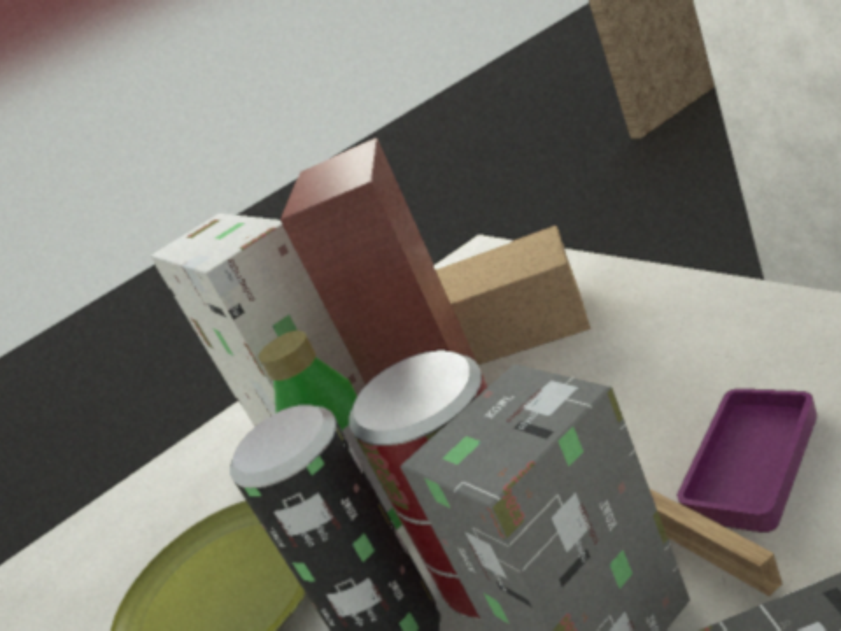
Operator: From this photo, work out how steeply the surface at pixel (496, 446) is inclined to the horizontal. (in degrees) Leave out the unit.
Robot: 0
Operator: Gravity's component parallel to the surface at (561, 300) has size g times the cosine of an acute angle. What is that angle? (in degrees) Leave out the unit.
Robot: 0
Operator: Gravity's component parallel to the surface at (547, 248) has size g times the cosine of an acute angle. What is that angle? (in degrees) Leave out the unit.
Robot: 90
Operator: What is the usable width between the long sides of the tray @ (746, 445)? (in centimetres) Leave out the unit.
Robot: 3.8
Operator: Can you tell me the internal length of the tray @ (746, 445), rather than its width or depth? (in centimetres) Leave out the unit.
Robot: 8.4
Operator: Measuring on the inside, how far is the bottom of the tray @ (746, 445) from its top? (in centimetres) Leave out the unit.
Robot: 0.9
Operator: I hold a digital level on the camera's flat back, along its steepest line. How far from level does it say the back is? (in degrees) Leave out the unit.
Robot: 65
